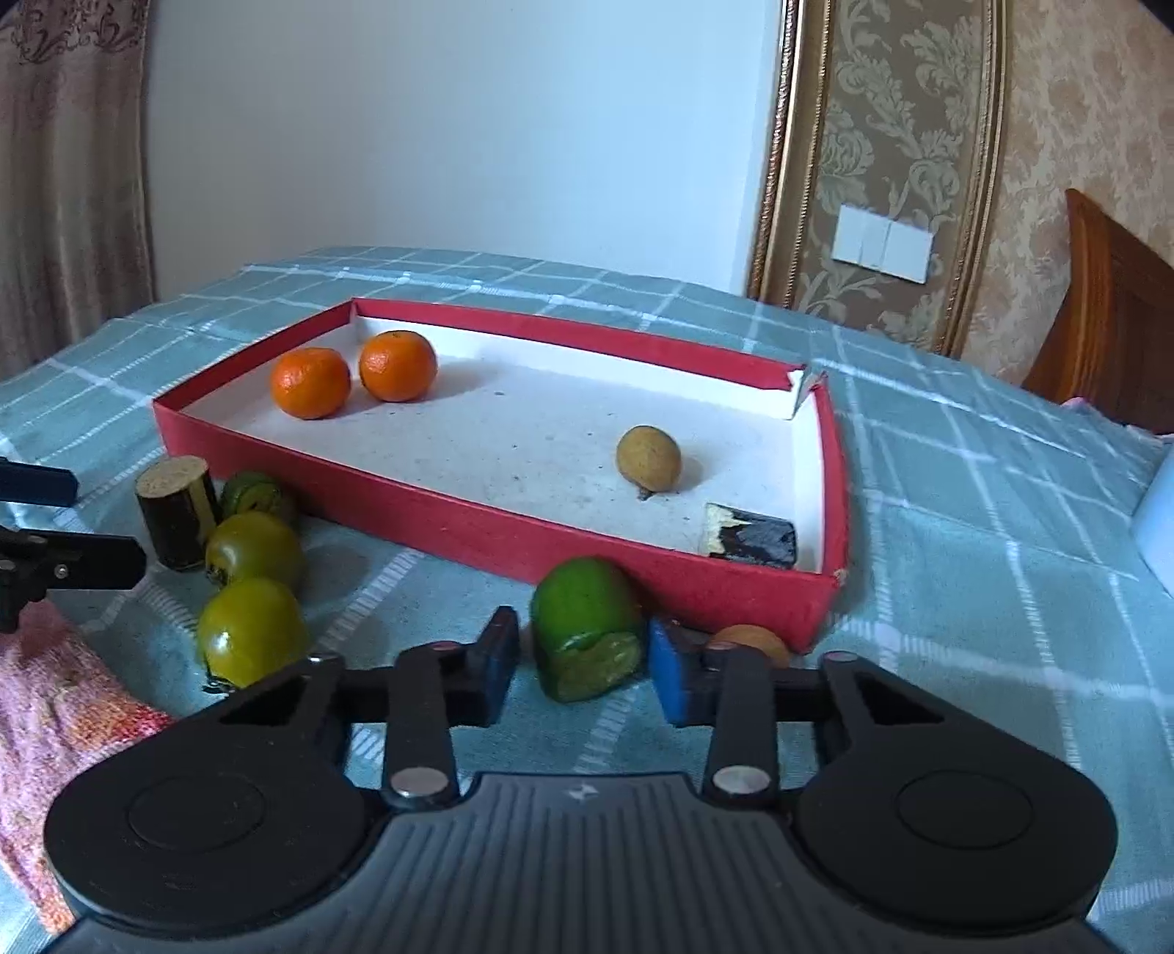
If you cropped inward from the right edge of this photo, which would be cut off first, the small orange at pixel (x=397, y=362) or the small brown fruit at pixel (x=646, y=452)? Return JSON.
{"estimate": "the small brown fruit"}
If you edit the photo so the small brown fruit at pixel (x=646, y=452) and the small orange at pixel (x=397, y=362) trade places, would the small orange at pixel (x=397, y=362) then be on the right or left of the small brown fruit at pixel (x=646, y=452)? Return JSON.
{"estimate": "right"}
